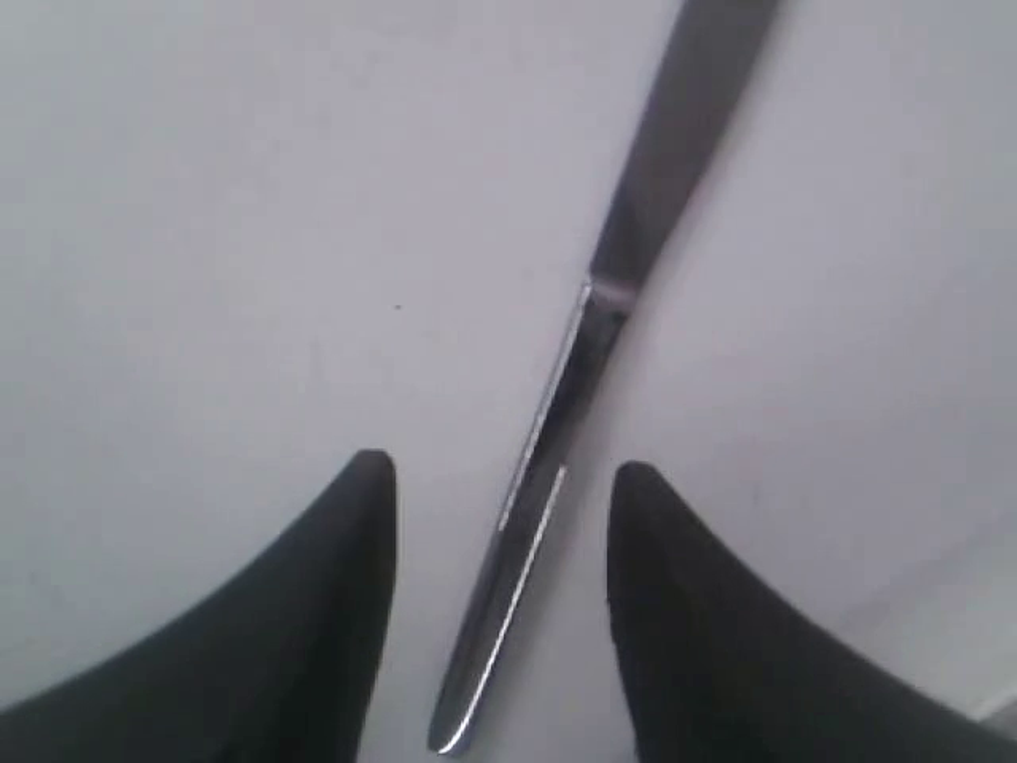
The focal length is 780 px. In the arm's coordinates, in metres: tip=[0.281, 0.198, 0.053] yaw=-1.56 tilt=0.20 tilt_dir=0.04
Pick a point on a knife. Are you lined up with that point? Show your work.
Knife: at (719, 35)
Going straight down, the gripper lands at: (501, 450)
Offset right in the image ≈ 0.042 m
Offset up in the image ≈ 0.089 m
Image right, in the arm's axes = (cos(yaw), sin(yaw)) = (cos(-1.56), sin(-1.56)) = (0.011, -1.000)
Image up, in the arm's axes = (-sin(yaw), cos(yaw)) = (1.000, 0.011)
Move = offset right · image right + offset up · image up = 0.042 · (0.011, -1.000) + 0.089 · (1.000, 0.011) = (0.089, -0.041) m
Target = tip + move = (0.281, 0.198) + (0.089, -0.041) = (0.370, 0.157) m
Distance to move = √(0.089² + (-0.041)²) = 0.098 m
Lined up (within 0.02 m)? 0.098 ≥ 0.02, so no
